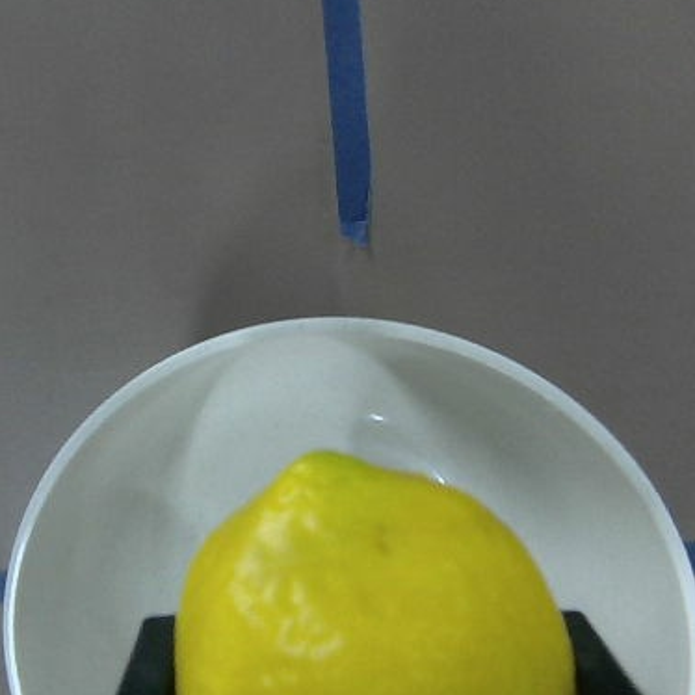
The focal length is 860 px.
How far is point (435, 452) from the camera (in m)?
0.24
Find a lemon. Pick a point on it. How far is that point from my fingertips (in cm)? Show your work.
Where the fingertips would meet: pixel (360, 655), depth ≈ 16.0 cm
Lemon: pixel (370, 642), depth ≈ 12.3 cm
Ahead = object depth − fingertip depth = 12.3 − 16.0 = -3.7 cm
Right of the fingertips ≈ -0.1 cm
Down from the fingertips ≈ -1.5 cm
Distance = √(ahead² + right² + down²) = √((-3.7)² + (-0.1)² + (-1.5)²) = 4.0 cm
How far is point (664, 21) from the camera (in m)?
0.22
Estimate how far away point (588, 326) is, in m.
0.24
